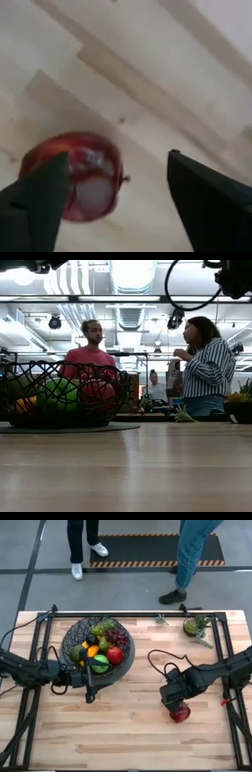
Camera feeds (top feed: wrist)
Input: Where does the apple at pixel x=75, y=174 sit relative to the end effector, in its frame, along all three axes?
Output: 1.2 inches left / 1.6 inches down / 2.0 inches forward
